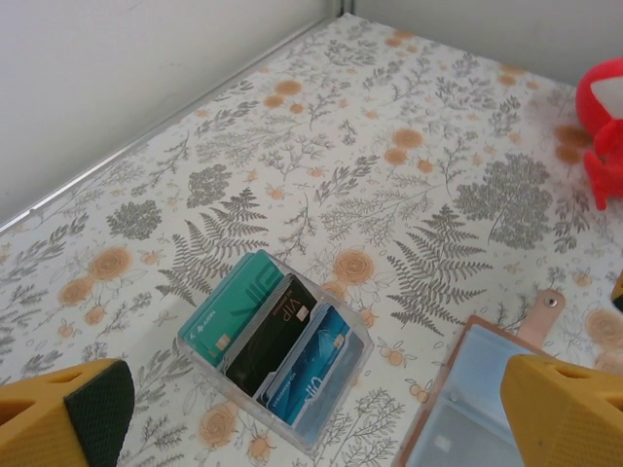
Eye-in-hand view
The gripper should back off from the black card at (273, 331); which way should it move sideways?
right
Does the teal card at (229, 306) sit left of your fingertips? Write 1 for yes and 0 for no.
1
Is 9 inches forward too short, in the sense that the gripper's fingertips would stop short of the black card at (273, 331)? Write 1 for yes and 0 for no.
0
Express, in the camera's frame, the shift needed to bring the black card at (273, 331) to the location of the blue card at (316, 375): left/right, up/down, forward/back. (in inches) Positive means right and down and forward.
(1.3, 1.3, 0.0)
